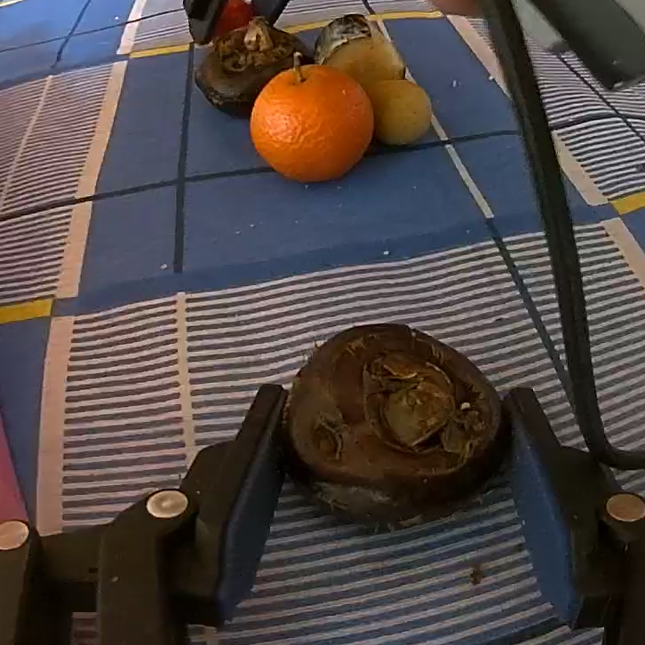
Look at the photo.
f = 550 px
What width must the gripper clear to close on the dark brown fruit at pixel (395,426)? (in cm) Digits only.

4.1

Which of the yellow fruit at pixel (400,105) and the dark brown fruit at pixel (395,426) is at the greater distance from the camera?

yellow fruit

